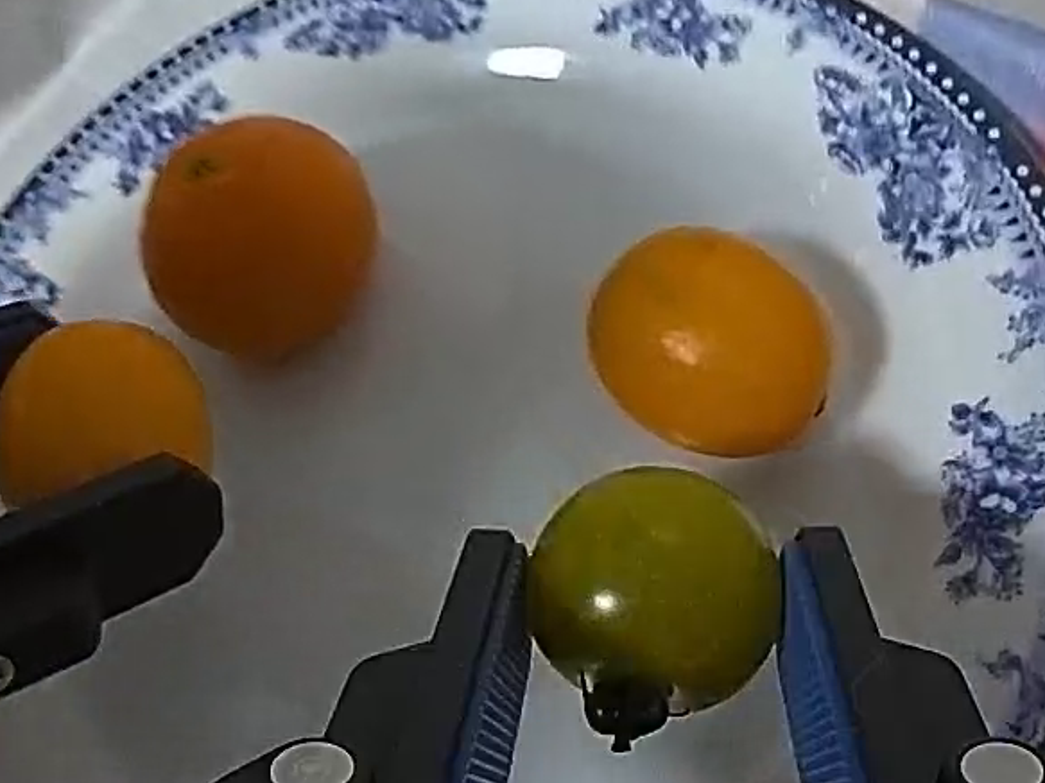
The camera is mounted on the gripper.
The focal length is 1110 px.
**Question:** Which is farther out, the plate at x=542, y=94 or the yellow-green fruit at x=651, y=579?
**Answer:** plate

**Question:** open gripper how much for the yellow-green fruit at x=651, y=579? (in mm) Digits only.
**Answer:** 26

